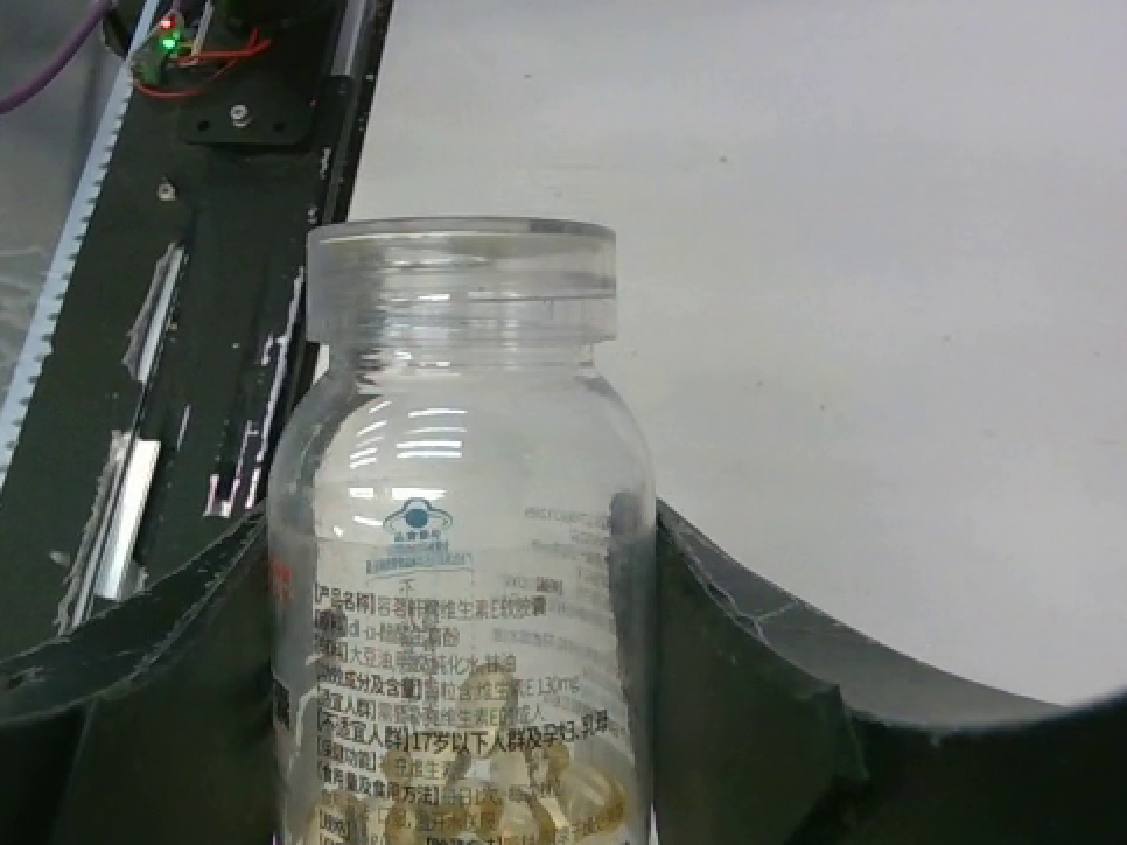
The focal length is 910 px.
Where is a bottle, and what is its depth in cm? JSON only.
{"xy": [465, 486], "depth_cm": 9.8}
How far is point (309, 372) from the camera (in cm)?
40.5
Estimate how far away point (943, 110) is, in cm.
42.3
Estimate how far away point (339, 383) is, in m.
0.108
